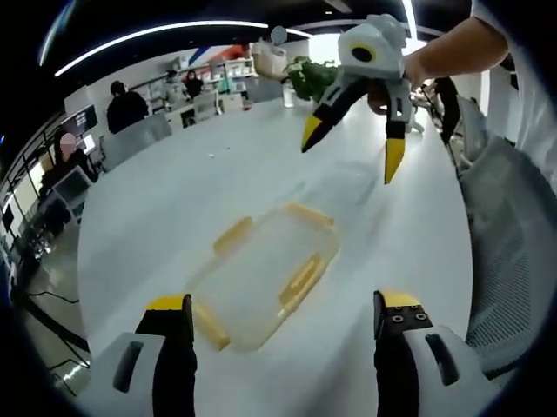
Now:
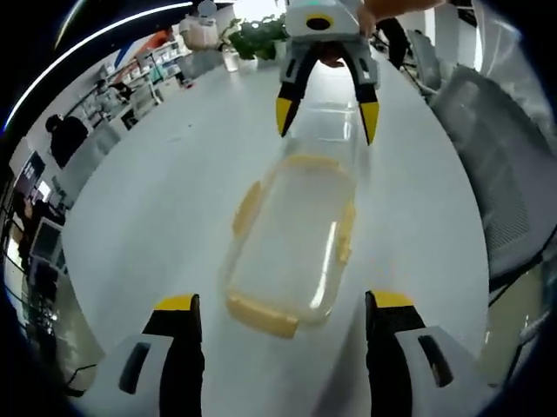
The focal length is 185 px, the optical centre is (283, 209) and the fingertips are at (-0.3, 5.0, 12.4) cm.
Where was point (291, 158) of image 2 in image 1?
[291, 204]
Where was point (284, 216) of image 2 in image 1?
[260, 252]
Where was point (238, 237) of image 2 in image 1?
[217, 257]
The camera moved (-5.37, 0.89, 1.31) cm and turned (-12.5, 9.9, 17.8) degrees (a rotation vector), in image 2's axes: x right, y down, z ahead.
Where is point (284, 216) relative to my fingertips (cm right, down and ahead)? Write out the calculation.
Match in image 1: (260, 252)
Lens distortion: small
With the camera's turn undone = (260, 252) rotated by (12.5, -9.9, -17.8) degrees = (236, 222)
Disparity in x = 236 - 284 = -48 px
Pixels from centre = 236 - 283 = -47 px
Depth = (focal length * move right - pixels from centre * move ahead) / disparity = (185 * (-5.37) - (-47) * 1.31) / (-48) = (-993.45 - (-61.57)) / (-48) = -931.88 / (-48) = 19.4 cm
Right of the camera = (x - centre x) * depth / focal length = (284 - 283) * 19.4 / 185 = 0.1 cm
Down from the camera = (y - centre y) * depth / focal length = (216 - 209) * 19.4 / 185 = 0.7 cm
From the fingertips = (right, down, depth) - fingertips = (0.1, 0.7, 19.4) - (-0.3, 5.0, 12.4) = (0.4, -4.3, 7.0) cm
Between the fingers? no
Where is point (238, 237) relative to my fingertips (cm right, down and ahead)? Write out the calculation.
Match in image 1: (217, 257)
Lens distortion: small
With the camera's turn undone = (217, 257) rotated by (12.5, -9.9, -17.8) degrees = (195, 241)
Disparity in x = 195 - 238 = -43 px
Pixels from centre = 195 - 283 = -88 px
Depth = (focal length * move right - pixels from centre * move ahead) / disparity = (185 * (-5.37) - (-88) * 1.31) / (-43) = (-993.45 - (-115.28)) / (-43) = -878.17 / (-43) = 20.4 cm
Right of the camera = (x - centre x) * depth / focal length = (238 - 283) * 20.4 / 185 = -5.0 cm
Down from the camera = (y - centre y) * depth / focal length = (237 - 209) * 20.4 / 185 = 3.1 cm
From the fingertips = (right, down, depth) - fingertips = (-5.0, 3.1, 20.4) - (-0.3, 5.0, 12.4) = (-4.7, -1.9, 8.0) cm
Between the fingers? no
